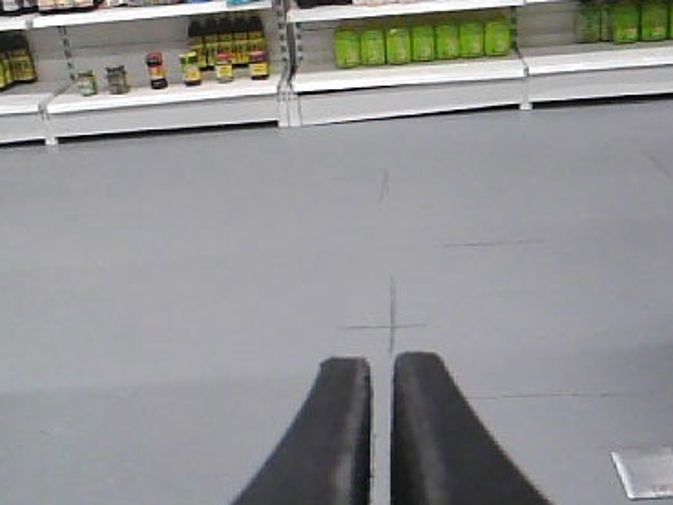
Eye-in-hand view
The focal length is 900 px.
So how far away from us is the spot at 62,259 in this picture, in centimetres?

I'd say 255 centimetres.

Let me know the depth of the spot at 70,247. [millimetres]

I'd estimate 2630 millimetres.

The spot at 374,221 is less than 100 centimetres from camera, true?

no

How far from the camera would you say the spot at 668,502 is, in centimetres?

Roughly 146 centimetres.

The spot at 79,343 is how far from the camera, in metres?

Its depth is about 2.11 metres.

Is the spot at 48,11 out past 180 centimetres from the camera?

yes

